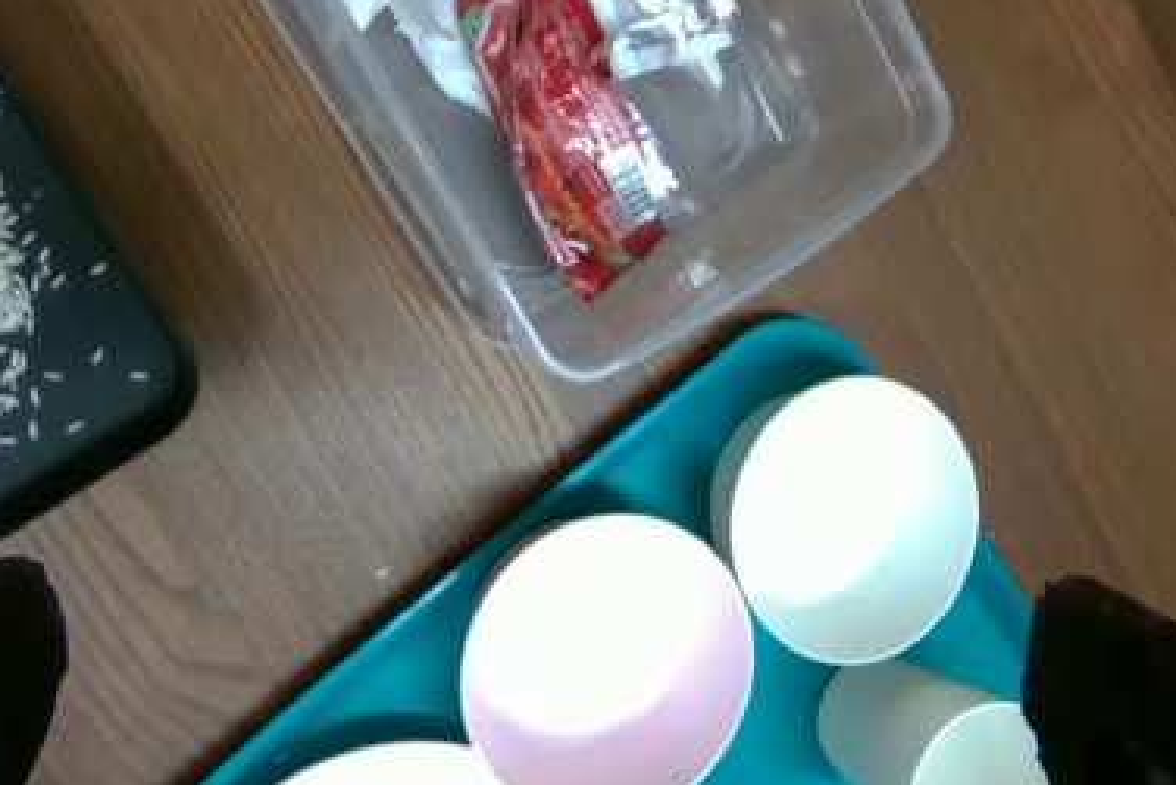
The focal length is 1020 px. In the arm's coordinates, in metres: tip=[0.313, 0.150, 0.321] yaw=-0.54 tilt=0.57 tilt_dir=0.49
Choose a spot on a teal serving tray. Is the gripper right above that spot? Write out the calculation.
Teal serving tray: at (389, 695)
Spot straight below the gripper: (287, 359)
Offset right in the picture ≈ 0.042 m
Offset up in the picture ≈ -0.138 m
Picture right, in the arm's axes = (cos(yaw), sin(yaw)) = (cos(-0.54), sin(-0.54)) = (0.858, -0.514)
Picture up, in the arm's axes = (-sin(yaw), cos(yaw)) = (0.514, 0.858)
Move = offset right × picture right + offset up × picture up = 0.042 × (0.858, -0.514) + (-0.138) × (0.514, 0.858) = (-0.035, -0.140) m
Target = tip + move = (0.313, 0.150) + (-0.035, -0.140) = (0.278, 0.010) m
Length of the move = √((-0.035)² + (-0.140)²) = 0.144 m
Lined up (within 0.02 m)? 0.144 ≥ 0.02, so no
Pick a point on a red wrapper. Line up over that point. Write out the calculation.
Red wrapper: at (589, 164)
Spot straight below the gripper: (287, 359)
Offset right in the picture ≈ 0.114 m
Offset up in the picture ≈ 0.080 m
Picture right, in the arm's axes = (cos(yaw), sin(yaw)) = (cos(-0.54), sin(-0.54)) = (0.858, -0.514)
Picture up, in the arm's axes = (-sin(yaw), cos(yaw)) = (0.514, 0.858)
Move = offset right × picture right + offset up × picture up = 0.114 × (0.858, -0.514) + 0.080 × (0.514, 0.858) = (0.139, 0.010) m
Target = tip + move = (0.313, 0.150) + (0.139, 0.010) = (0.452, 0.160) m
Length of the move = √(0.139² + 0.010²) = 0.139 m
Lined up to begin with (within 0.02 m)? 0.139 ≥ 0.02, so no
